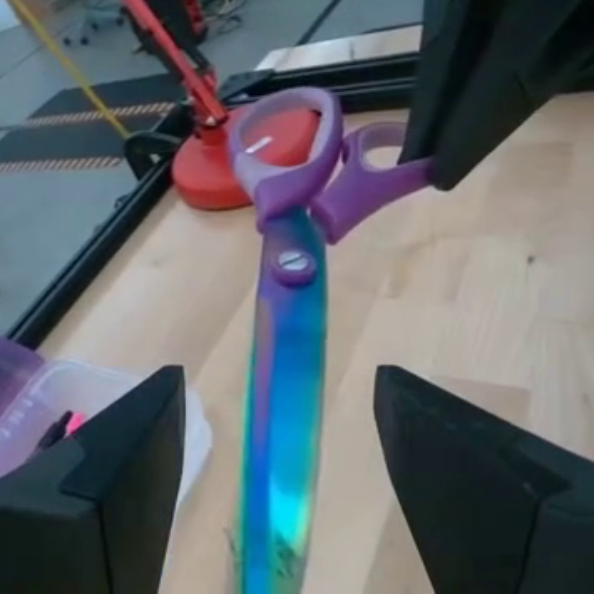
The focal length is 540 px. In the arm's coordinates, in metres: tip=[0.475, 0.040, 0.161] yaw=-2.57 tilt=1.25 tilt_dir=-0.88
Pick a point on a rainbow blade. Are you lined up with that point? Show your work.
Rainbow blade: at (280, 412)
Spot straight below the gripper: (283, 391)
Gap right in the picture ~ 0.001 m
Gap up in the picture ~ -0.013 m
Picture right, in the arm's axes = (cos(yaw), sin(yaw)) = (cos(-2.57), sin(-2.57)) = (-0.841, -0.541)
Picture up, in the arm's axes = (-sin(yaw), cos(yaw)) = (0.541, -0.841)
Move = gap right * picture right + gap up * picture up = 0.001 * (-0.841, -0.541) + (-0.013) * (0.541, -0.841) = (-0.008, 0.010) m
Goal = tip + move = (0.475, 0.040) + (-0.008, 0.010) = (0.467, 0.050) m
Length of the move = sqrt((-0.008)**2 + 0.010**2) = 0.013 m
Lined up (within 0.02 m)? 0.013 < 0.02, so yes
